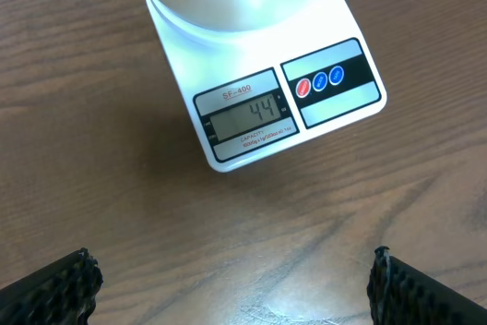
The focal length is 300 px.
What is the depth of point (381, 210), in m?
0.235
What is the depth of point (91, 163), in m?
0.230
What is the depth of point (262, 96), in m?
0.229
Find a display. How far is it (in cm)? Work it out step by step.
Location: (254, 114)
Edges: (214, 128), (276, 105)
Size in the image = √((276 − 214)² + (128 − 105)²) = 66 px
Real size ≈ 5.0 cm
Distance = focal length × real size ÷ size in the image = 300 × 5.0 ÷ 66 = 22.7 cm
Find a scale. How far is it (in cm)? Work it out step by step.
Location: (280, 82)
Edges: (180, 89), (355, 21)
Size in the image = √((355 − 180)² + (89 − 21)²) = 188 px
Real size ≈ 15.2 cm
Distance = focal length × real size ÷ size in the image = 300 × 15.2 ÷ 188 = 24.3 cm
